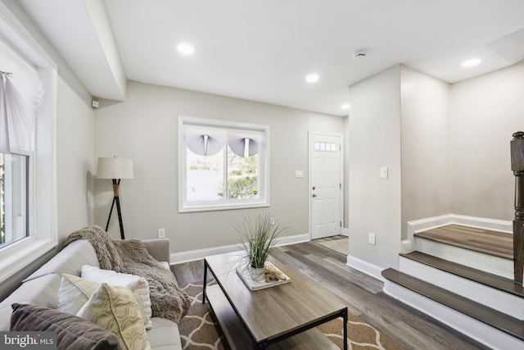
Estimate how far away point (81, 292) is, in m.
0.963
